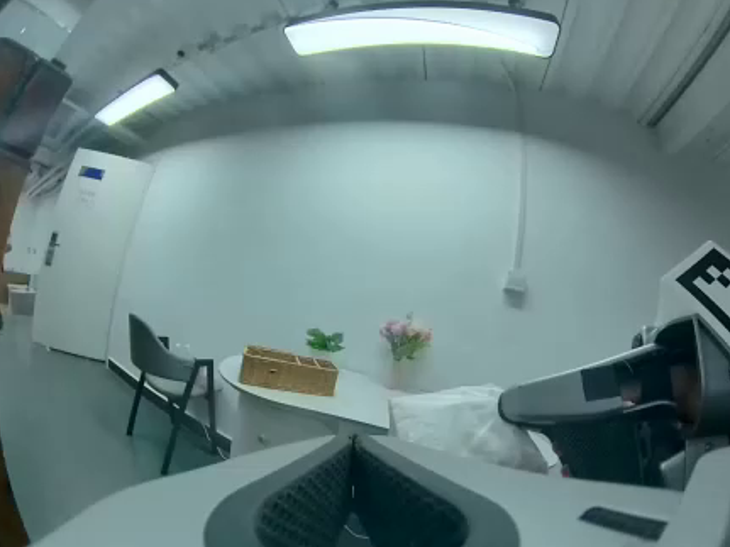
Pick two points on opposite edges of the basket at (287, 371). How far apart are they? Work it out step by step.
Physical size ≈ 30.7 cm
Opposite edges: (243, 364), (336, 380)
Size in the image = √((336 − 243)² + (380 − 364)²) = 94 px
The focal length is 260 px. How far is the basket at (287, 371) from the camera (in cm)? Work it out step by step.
Depth = focal length × physical size / size in the image = 260 × 30.7 / 94 = 84.9 cm
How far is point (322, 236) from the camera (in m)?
1.420
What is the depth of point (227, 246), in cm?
161.9
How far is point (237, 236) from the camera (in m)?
1.602
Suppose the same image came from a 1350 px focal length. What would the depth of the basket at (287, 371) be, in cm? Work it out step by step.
Depth = focal length × physical size / size in the image = 1350 × 30.7 / 94 = 440.9 cm
